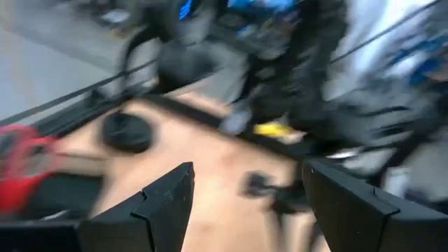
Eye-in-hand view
1. Which ways, and how much each, should the gripper shift so its fingertips land on the red-handled scissors (cm)?
left 23.2 cm, down 7.9 cm and forward 11.2 cm
